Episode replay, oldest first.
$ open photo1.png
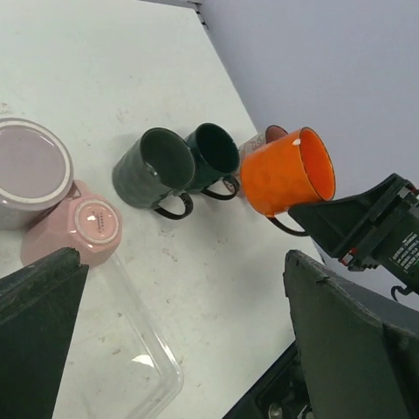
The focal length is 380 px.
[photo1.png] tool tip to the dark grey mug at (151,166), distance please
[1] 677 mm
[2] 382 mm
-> 2
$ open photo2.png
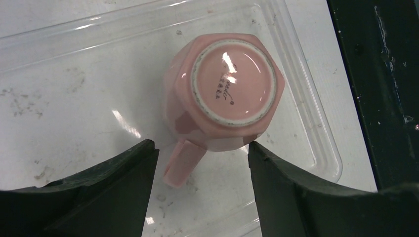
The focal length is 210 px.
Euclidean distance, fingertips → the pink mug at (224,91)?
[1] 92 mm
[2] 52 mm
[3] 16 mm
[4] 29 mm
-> 2
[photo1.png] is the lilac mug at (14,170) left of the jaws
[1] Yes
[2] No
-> 1
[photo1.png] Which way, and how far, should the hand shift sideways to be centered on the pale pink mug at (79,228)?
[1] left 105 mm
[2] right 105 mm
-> 1
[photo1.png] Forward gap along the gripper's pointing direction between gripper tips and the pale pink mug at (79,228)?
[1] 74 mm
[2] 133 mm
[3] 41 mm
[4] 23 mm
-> 2
